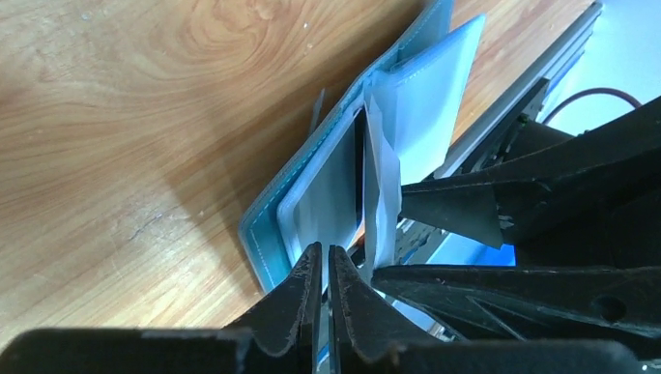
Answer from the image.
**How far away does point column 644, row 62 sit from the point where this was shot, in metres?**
0.609 metres

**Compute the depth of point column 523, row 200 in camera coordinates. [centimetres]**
17.6 centimetres

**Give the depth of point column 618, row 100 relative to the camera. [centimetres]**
65.6 centimetres

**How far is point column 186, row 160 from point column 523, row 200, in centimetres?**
13.5 centimetres

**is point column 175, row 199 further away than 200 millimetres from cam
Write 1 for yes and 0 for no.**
0

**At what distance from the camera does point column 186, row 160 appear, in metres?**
0.133 metres

